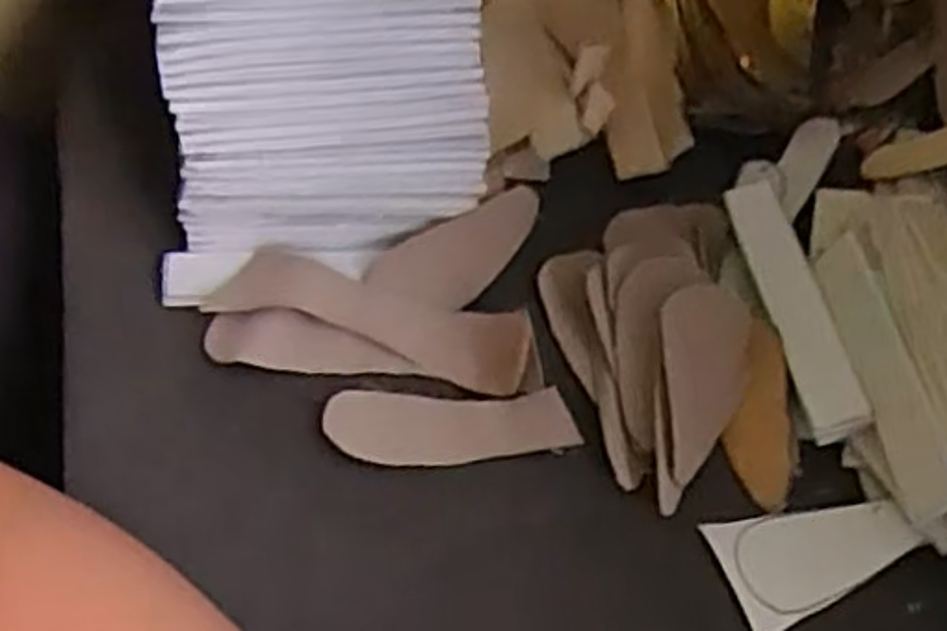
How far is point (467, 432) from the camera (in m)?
0.39
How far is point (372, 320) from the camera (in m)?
0.40
